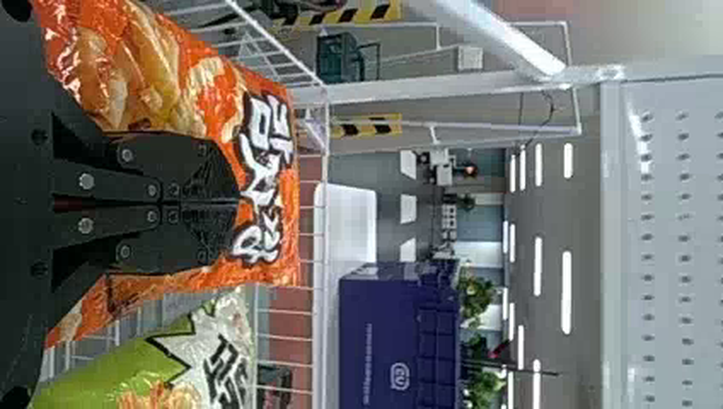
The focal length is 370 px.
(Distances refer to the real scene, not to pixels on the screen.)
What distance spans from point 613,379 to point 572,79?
248 mm

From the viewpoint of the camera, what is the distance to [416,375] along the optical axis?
971 mm

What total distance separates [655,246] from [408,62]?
6.194 ft

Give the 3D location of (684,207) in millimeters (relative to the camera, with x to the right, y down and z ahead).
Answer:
(252, 3, 285)

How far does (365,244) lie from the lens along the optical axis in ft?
4.270

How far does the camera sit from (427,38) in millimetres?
1957

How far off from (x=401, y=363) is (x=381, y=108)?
147.1 cm

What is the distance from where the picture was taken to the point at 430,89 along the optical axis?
0.340m

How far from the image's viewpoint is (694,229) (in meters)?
0.283

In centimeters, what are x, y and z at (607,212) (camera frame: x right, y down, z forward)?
(20.2, 0.7, 30.0)

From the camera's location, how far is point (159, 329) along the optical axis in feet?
0.902

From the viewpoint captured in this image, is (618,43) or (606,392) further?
(618,43)

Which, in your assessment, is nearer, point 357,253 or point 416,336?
point 416,336

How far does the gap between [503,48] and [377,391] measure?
986 mm

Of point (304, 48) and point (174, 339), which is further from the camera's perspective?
point (304, 48)

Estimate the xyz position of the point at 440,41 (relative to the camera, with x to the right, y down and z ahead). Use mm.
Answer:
(416, -850, 1937)

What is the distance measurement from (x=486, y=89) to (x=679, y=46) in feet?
6.525

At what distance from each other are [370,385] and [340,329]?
17.3 centimetres

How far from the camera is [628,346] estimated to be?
0.293 metres

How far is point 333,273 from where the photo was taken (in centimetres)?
105.5

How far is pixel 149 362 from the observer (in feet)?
0.797

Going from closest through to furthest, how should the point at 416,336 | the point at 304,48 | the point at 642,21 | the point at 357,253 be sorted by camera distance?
the point at 416,336
the point at 357,253
the point at 642,21
the point at 304,48

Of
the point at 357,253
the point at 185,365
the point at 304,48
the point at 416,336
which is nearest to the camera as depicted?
the point at 185,365
